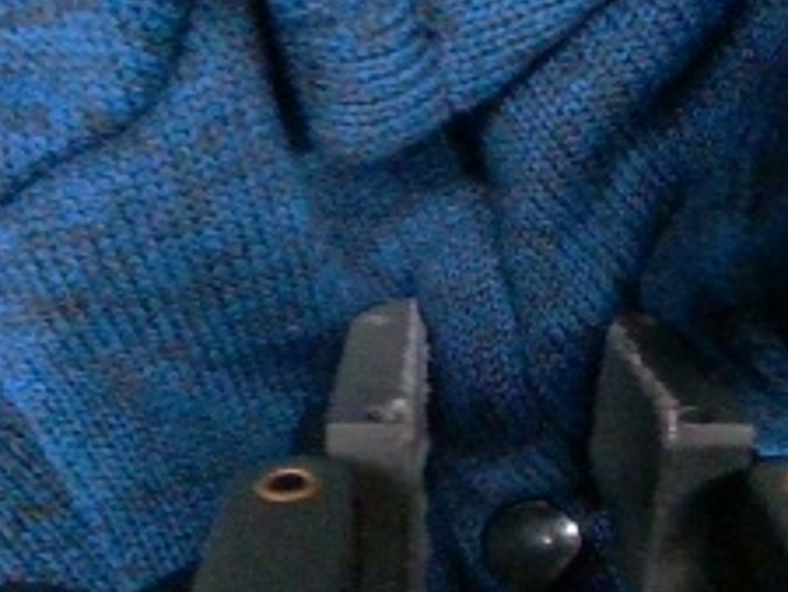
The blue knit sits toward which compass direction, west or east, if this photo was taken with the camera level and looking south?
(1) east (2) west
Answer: (1)
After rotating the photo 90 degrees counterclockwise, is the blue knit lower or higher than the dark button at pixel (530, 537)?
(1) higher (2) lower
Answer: (2)
